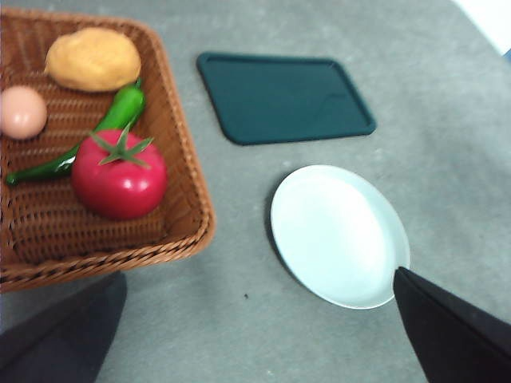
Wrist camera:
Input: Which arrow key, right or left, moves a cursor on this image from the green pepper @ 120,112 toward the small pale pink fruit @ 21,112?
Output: left
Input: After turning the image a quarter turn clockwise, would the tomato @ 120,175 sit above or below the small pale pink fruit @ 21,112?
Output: below
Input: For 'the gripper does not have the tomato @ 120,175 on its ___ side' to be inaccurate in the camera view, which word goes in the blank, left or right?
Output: left
